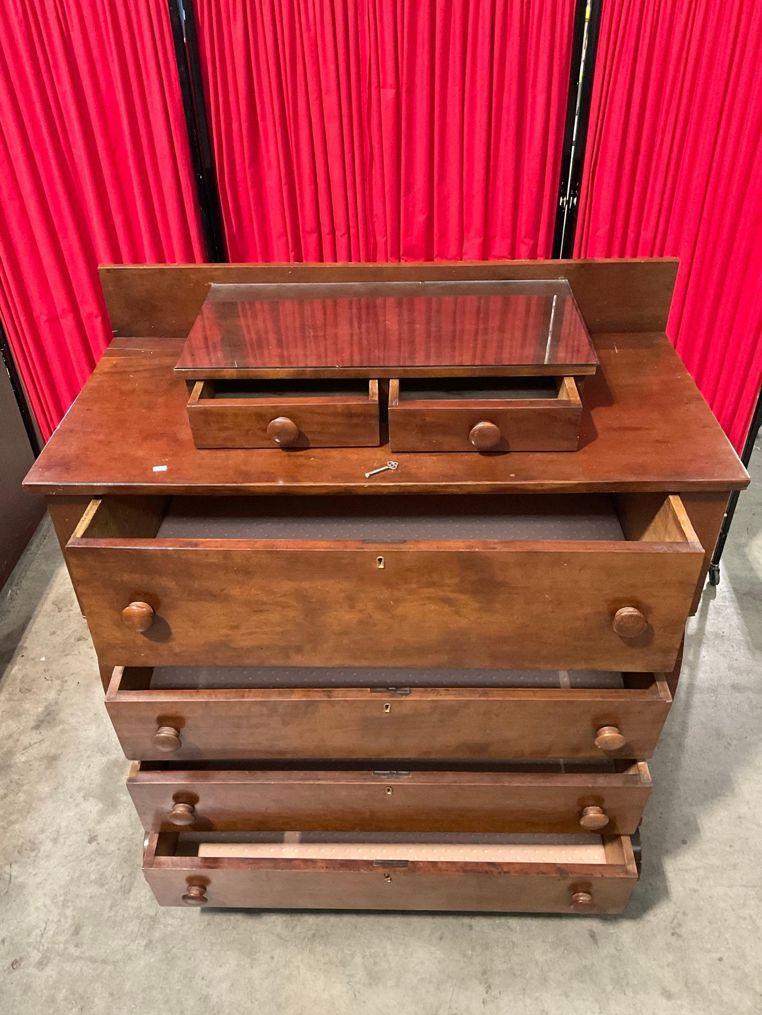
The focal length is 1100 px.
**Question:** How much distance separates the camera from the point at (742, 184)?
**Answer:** approximately 209 centimeters

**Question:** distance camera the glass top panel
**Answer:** approximately 186 centimeters

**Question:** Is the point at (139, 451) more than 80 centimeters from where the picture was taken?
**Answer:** yes

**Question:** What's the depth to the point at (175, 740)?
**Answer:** approximately 178 centimeters

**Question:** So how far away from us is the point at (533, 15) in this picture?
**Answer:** approximately 191 centimeters

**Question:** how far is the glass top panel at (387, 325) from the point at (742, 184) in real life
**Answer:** approximately 78 centimeters

